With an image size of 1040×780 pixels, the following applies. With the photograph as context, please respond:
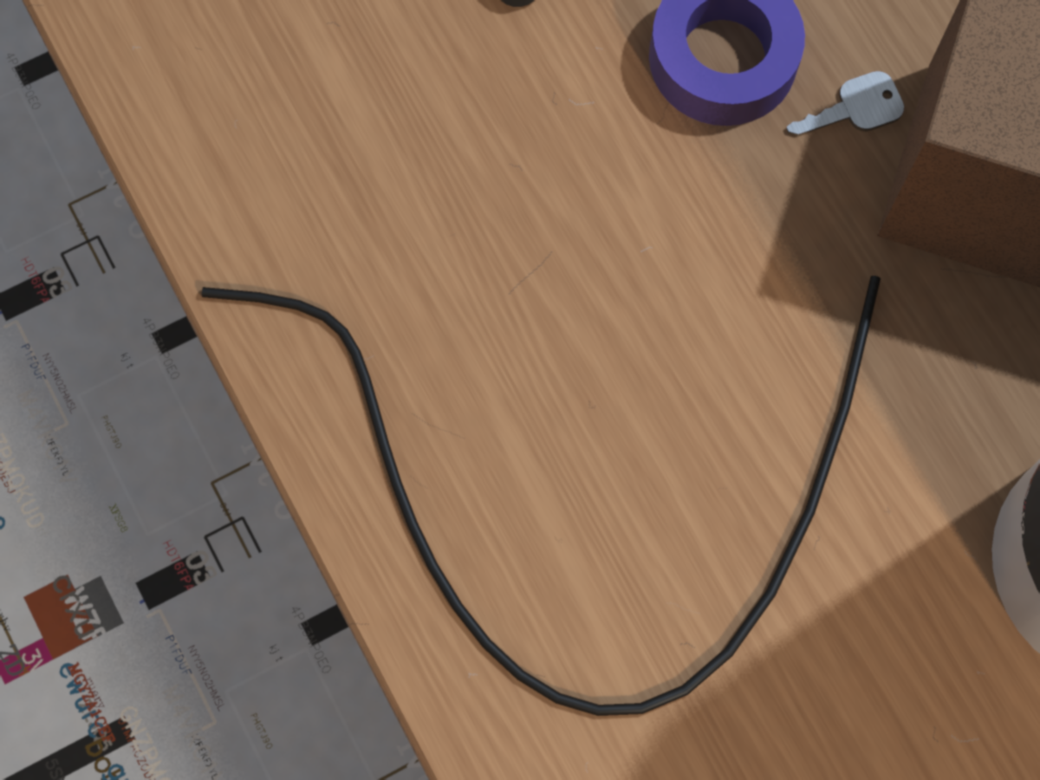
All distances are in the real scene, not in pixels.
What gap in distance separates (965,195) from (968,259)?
0.169 ft

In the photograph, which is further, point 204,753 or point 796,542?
point 204,753

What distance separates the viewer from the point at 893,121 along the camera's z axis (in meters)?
0.74

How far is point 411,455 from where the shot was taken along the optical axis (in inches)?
27.43

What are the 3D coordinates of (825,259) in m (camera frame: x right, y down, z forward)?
(0.112, -0.048, 0.721)

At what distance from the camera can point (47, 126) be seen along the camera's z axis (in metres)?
1.41

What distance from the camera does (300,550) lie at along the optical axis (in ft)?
4.33

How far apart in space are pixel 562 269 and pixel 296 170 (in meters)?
0.11

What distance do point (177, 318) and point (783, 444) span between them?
2.459 ft

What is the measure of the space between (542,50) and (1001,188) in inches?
7.32

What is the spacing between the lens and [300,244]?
2.361 ft

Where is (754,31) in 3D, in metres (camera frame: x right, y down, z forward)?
(0.089, -0.136, 0.747)

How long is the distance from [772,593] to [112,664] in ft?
2.36

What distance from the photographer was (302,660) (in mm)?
1299

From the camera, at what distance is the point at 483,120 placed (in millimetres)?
735

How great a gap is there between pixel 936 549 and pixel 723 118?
0.579 feet

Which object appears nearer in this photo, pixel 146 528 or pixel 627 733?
pixel 627 733

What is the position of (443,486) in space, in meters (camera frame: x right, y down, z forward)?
(-0.027, 0.034, 0.694)

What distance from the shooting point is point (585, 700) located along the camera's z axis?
0.67 m

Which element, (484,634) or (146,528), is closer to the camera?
(484,634)

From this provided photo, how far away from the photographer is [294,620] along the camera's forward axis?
130.7 cm
